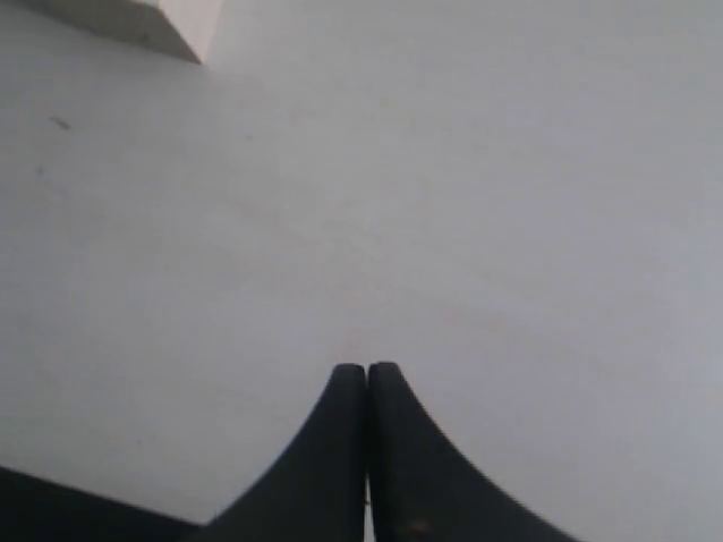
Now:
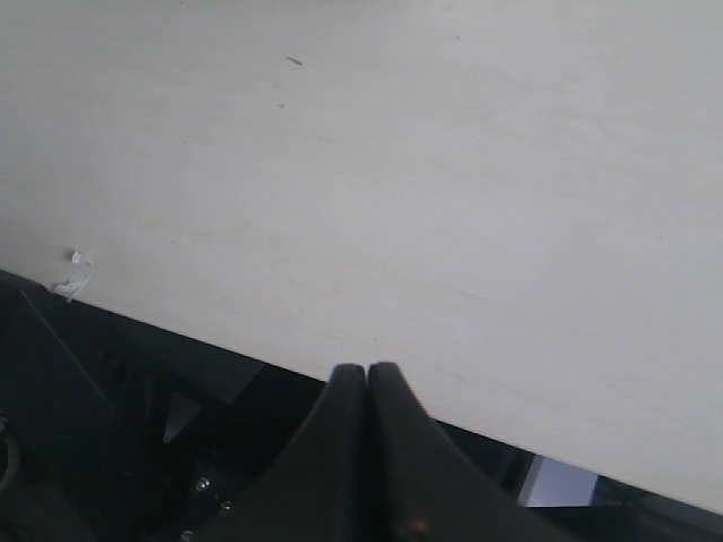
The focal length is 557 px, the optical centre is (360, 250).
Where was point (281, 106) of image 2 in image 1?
[43, 176]
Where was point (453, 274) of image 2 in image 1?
[228, 382]
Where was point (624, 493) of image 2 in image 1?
out of view
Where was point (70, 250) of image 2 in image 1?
out of view
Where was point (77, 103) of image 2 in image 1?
out of view
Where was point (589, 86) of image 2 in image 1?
[369, 213]
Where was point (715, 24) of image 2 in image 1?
[472, 177]
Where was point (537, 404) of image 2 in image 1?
hidden
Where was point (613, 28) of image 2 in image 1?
[392, 165]
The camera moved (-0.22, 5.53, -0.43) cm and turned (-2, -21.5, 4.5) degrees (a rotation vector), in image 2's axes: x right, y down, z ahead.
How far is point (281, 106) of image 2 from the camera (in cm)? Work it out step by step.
In image 1: (43, 176)
Lens distortion: small
Corrected for the turn = (43, 176) rotated by (2, 21.5, -4.5) degrees = (275, 181)
Parallax in y = 181 - 106 = 75 px
Pixels from centre = 181 - 250 = -69 px
Depth = (focal length * move down - pixels from centre * move ahead) / parallax = (557 * 5.53 - (-69) * (-0.43)) / 75 = (3080.21 - 29.67) / 75 = 3050.54 / 75 = 40.7 cm
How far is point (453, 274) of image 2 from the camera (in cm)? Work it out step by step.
In image 1: (228, 382)
Lens distortion: small
Corrected for the turn = (228, 382) rotated by (2, 21.5, -4.5) degrees = (450, 361)
Parallax in y = 361 - 274 = 87 px
Pixels from centre = 361 - 250 = 111 px
Depth = (focal length * move down - pixels from centre * move ahead) / parallax = (557 * 5.53 - 111 * (-0.43)) / 87 = (3080.21 - (-47.73)) / 87 = 3127.94 / 87 = 36.0 cm
